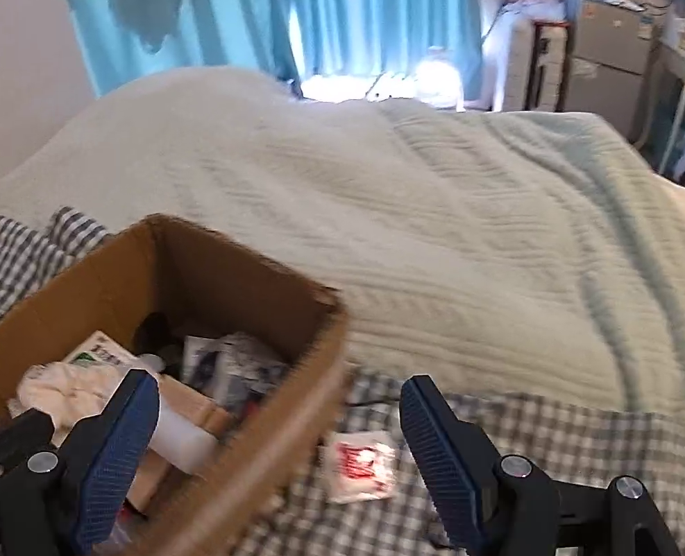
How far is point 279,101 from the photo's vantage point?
2.468ft

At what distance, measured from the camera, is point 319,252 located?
48.8 cm

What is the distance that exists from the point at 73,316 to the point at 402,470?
1.078ft

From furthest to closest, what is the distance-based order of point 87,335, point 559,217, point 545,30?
point 545,30
point 559,217
point 87,335

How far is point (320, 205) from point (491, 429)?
1.157ft

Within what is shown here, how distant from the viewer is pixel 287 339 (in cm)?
34.9

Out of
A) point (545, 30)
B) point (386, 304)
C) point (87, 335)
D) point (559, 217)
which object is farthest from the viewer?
point (545, 30)

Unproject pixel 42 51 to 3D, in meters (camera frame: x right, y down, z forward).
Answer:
(-0.600, -0.473, 0.635)

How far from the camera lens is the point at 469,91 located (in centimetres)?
206.5

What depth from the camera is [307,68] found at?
7.287 ft

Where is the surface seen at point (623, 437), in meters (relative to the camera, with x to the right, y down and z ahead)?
(0.278, 0.152, 0.331)

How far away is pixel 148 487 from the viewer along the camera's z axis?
0.270m

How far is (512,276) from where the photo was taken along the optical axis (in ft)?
1.594

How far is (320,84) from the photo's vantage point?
85.58 inches

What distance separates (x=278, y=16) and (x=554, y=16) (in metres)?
1.243

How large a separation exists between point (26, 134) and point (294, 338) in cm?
75.1

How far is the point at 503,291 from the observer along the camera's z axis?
1.484 ft

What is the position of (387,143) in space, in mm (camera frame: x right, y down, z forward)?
(77, -218, 676)

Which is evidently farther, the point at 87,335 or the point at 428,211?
the point at 428,211

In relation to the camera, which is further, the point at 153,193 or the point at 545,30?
the point at 545,30

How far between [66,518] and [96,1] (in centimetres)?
120.9

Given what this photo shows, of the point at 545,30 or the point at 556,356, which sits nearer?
the point at 556,356

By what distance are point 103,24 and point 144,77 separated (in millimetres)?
324
